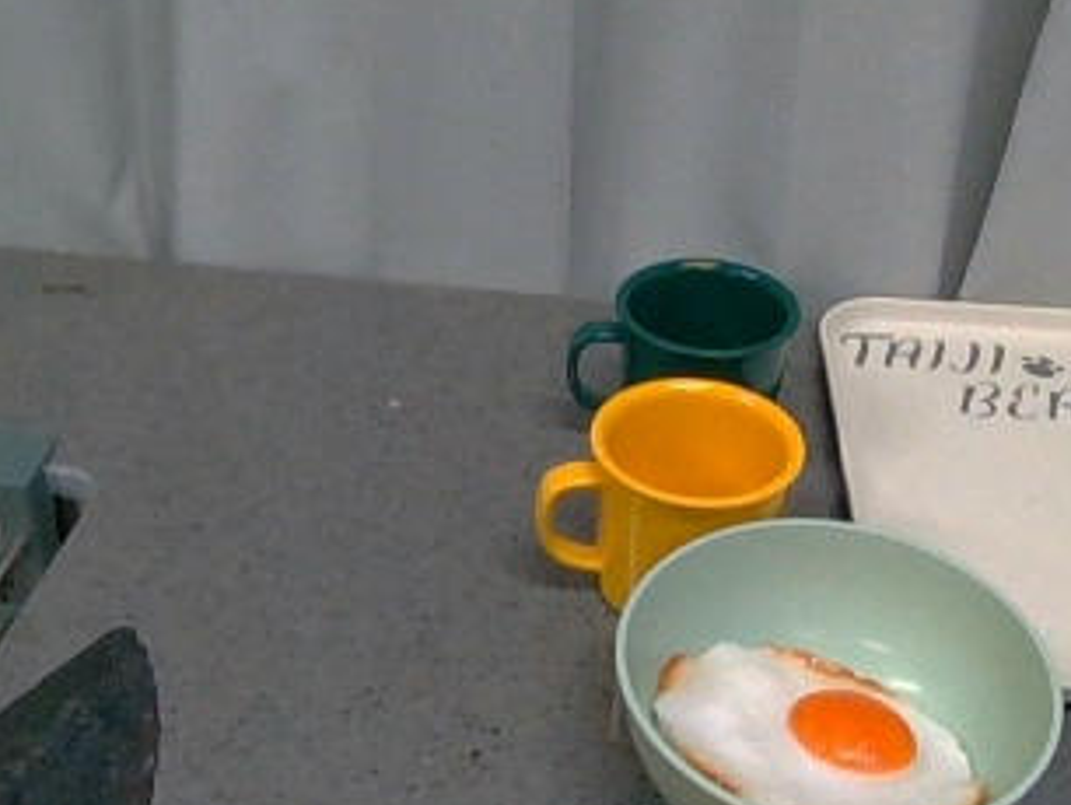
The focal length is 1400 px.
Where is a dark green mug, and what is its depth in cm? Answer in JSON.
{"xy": [691, 316], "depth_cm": 60.3}
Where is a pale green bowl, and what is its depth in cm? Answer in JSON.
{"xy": [855, 596], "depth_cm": 47.3}
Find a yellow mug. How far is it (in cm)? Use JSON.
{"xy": [698, 456], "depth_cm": 52.4}
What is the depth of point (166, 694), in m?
0.474
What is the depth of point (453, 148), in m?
0.679
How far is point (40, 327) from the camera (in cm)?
67.6
